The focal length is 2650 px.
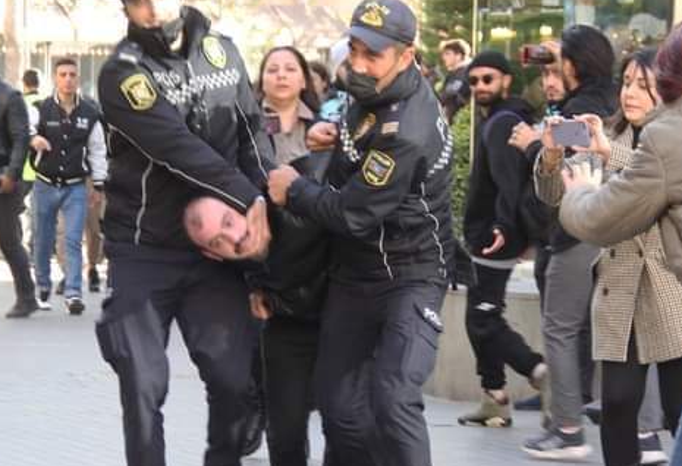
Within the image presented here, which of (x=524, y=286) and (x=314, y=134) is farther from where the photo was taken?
(x=524, y=286)

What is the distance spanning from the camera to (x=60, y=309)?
65.4ft

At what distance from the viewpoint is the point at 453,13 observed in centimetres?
2871

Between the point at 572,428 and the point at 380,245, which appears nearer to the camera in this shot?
the point at 380,245

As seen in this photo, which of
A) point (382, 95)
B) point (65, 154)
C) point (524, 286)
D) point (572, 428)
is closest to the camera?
point (382, 95)

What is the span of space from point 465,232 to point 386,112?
3.93 metres

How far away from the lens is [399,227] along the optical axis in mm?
8440

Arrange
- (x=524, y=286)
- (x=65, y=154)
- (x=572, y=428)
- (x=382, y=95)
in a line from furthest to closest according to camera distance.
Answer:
1. (x=65, y=154)
2. (x=524, y=286)
3. (x=572, y=428)
4. (x=382, y=95)

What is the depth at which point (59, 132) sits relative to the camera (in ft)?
64.4

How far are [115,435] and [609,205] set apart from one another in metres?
6.23

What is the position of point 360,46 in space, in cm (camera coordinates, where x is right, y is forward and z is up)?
(6, 830, 58)

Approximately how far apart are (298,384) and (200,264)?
68 cm

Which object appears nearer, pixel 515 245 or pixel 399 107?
pixel 399 107

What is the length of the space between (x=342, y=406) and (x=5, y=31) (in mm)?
39883

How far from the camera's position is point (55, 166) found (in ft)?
64.4

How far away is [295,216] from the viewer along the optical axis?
8.56m

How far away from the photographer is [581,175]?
21.8 feet

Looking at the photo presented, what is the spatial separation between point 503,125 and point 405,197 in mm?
3583

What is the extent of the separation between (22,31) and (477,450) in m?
38.8

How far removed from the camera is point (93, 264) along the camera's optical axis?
21891 millimetres

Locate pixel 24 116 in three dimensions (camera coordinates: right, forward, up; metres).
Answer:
(-2.23, 18.67, 0.82)

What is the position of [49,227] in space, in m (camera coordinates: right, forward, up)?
(-2.19, 19.86, 0.04)

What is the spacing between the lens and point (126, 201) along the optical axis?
8638 millimetres
